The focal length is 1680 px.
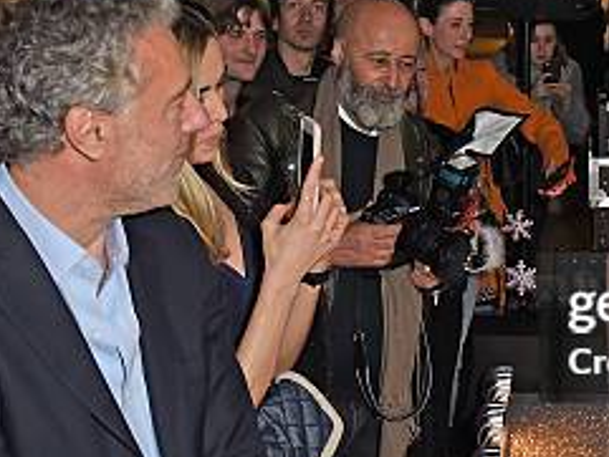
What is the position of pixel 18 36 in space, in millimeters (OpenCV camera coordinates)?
(-365, -246, 2162)

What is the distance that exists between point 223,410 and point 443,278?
147 centimetres

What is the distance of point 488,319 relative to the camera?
6.32 metres

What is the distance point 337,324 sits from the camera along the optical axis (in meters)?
3.78

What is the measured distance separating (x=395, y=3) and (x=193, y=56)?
1239 millimetres

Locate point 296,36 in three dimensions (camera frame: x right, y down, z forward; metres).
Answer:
(-0.02, -0.61, 5.29)

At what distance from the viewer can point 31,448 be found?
197 cm

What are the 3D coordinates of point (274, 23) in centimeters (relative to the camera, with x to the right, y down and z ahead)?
(-10, -70, 572)

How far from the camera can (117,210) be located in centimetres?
216

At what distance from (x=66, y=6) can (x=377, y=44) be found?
5.86 ft

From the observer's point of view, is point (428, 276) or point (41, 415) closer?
point (41, 415)

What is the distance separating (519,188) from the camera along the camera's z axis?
5.41 m

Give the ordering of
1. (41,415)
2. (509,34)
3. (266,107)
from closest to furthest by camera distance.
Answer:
1. (41,415)
2. (266,107)
3. (509,34)

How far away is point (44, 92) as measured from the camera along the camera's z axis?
212 cm

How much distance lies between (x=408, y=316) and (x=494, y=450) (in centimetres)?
94

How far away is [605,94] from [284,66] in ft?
13.8

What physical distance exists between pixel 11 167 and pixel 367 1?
1954mm

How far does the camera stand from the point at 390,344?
3.90m

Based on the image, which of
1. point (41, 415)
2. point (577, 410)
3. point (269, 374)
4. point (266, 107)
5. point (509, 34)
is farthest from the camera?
point (509, 34)

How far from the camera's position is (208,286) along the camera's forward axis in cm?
229

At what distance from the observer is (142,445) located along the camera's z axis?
2.11 m

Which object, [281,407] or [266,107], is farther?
[266,107]
